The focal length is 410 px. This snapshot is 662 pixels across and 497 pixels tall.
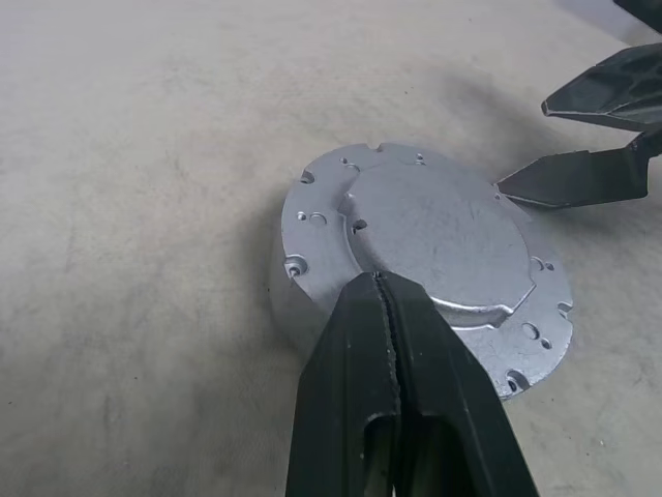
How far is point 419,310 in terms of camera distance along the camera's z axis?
0.07 meters

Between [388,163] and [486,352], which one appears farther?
[388,163]

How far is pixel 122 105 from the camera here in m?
0.18

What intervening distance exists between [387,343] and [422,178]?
0.08m

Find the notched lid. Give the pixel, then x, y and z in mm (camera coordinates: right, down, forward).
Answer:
(434, 223), at (31, -8, 124)

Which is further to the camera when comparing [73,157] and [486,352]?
[73,157]

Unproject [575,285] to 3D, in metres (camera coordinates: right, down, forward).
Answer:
(0.105, 0.016, 0.176)

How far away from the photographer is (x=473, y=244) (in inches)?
4.79

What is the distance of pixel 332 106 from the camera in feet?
0.72

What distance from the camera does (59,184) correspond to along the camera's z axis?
0.469 ft

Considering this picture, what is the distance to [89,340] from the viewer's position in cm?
11.2

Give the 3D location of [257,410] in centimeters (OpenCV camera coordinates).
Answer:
(-2.1, 4.4, 11.1)

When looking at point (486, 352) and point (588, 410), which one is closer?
point (486, 352)

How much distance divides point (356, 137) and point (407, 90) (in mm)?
69

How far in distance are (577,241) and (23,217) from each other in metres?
0.23

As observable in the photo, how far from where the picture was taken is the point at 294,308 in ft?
0.35

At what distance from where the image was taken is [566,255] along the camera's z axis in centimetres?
18.6

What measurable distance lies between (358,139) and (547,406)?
0.472 feet
